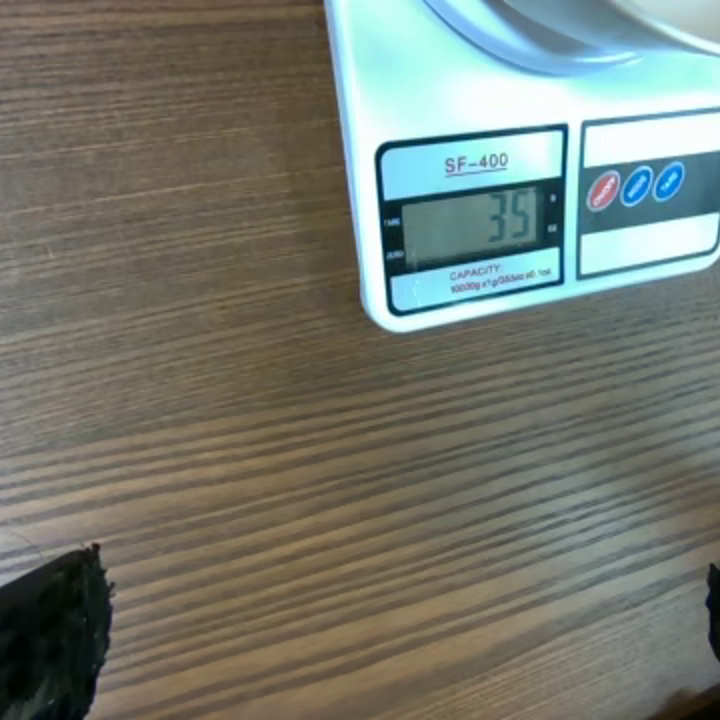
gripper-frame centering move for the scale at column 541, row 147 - 3.9 cm to the right, 4.1 cm up.
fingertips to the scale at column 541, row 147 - 16.2 cm.
